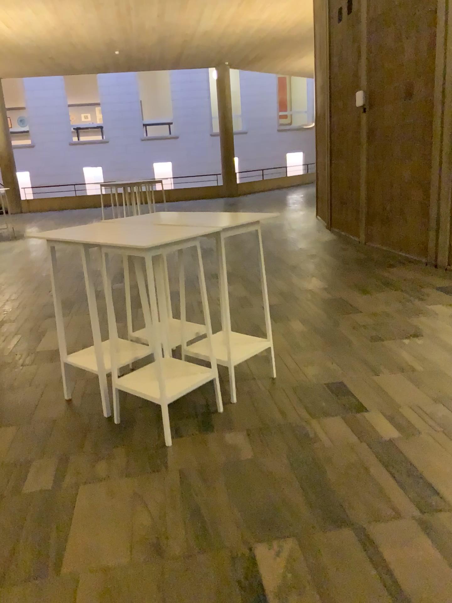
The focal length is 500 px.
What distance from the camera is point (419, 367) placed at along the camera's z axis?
3635 millimetres

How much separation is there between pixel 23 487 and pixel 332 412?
1.80 m

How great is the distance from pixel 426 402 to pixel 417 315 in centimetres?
169

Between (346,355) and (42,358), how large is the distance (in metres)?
2.57

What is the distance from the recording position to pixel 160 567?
199cm

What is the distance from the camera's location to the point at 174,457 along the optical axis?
8.95ft

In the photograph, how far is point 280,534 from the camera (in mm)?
2119

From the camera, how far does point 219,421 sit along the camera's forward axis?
121 inches

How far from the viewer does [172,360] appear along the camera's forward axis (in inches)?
129

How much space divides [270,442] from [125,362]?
1.16m

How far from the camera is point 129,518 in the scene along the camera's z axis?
2281 millimetres

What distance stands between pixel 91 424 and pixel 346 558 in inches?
69.7

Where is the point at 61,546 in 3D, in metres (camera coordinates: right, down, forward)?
(-0.70, 1.08, 2.14)

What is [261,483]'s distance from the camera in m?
2.46

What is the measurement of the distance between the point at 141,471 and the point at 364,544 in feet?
3.84

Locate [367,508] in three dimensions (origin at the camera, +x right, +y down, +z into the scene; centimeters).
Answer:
(64, 96, 224)

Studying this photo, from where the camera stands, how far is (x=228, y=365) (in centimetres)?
328

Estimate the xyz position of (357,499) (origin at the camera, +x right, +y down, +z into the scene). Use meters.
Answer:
(0.61, 0.94, 2.31)
